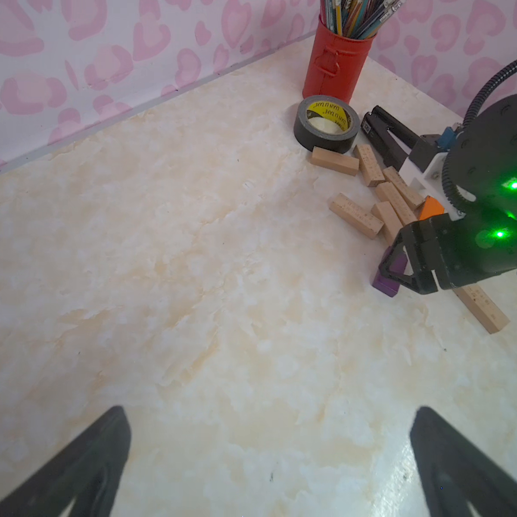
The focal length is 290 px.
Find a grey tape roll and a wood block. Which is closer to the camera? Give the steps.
Grey tape roll: at (323, 110), depth ≈ 50.4 cm
Wood block: at (346, 209), depth ≈ 40.9 cm
Comparison: 40.9 < 50.4
Answer: wood block
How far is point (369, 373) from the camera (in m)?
0.320
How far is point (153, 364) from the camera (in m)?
0.294
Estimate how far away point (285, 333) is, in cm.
32.7
